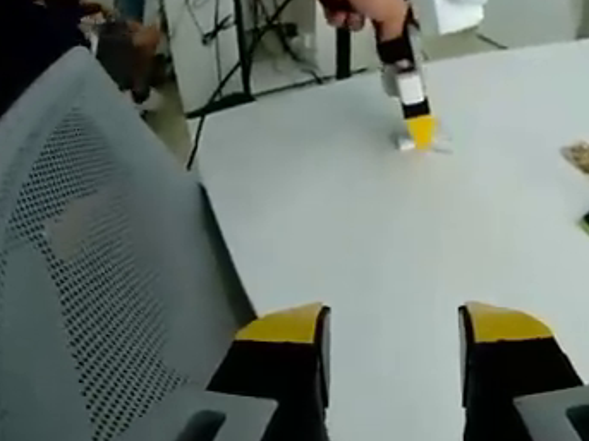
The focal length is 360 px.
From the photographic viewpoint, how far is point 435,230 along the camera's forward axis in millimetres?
290

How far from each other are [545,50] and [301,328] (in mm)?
799

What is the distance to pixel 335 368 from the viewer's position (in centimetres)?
22.4

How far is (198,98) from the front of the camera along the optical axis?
6.059ft

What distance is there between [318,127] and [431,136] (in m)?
0.131

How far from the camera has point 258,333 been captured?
9.9 centimetres

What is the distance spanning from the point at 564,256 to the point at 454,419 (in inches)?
6.82

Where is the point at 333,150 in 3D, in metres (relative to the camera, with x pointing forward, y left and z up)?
(0.377, -0.041, 0.074)

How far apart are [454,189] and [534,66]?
0.421 m

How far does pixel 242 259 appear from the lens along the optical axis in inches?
11.49

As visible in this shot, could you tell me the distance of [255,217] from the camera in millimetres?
322

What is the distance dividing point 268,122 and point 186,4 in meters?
1.468

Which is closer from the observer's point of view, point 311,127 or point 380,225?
point 380,225

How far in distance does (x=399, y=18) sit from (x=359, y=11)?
33mm

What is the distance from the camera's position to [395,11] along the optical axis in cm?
23.7

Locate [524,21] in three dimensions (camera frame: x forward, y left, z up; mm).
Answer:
(2045, -1703, 1499)

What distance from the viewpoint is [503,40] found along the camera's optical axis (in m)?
2.314

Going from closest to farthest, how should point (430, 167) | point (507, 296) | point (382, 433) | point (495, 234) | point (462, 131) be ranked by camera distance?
1. point (382, 433)
2. point (507, 296)
3. point (495, 234)
4. point (430, 167)
5. point (462, 131)

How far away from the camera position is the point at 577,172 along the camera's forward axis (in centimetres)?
31.2

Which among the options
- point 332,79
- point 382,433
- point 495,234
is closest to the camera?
point 382,433

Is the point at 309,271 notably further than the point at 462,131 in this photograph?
No

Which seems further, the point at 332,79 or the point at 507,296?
the point at 332,79

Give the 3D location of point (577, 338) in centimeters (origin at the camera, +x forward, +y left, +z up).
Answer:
(19.7, -19.4, -10.0)
